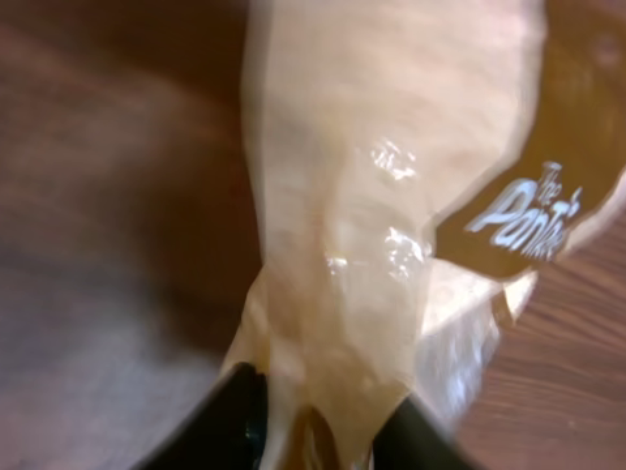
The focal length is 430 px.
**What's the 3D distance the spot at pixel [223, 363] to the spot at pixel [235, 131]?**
About 103 millimetres.

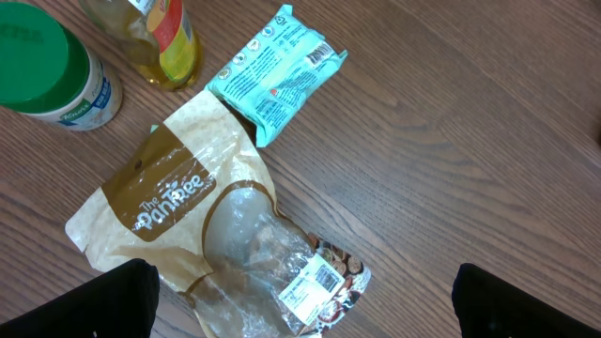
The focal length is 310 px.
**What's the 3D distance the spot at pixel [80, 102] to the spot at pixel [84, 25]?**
About 108 millimetres.

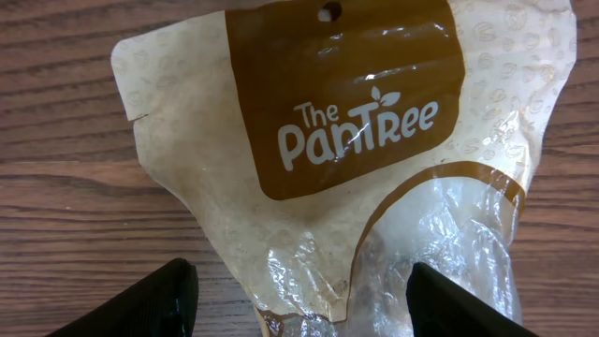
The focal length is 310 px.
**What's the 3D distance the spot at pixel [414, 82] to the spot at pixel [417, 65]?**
About 5 millimetres.

